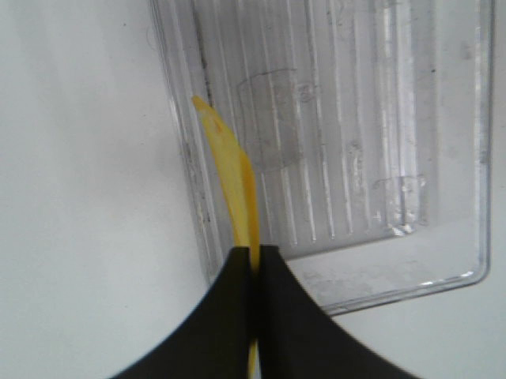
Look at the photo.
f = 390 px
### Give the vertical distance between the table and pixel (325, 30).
Measured up from the table, pixel (325, 30) is at 0.0 cm.

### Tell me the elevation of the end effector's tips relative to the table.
The fingertips are 9.6 cm off the table.

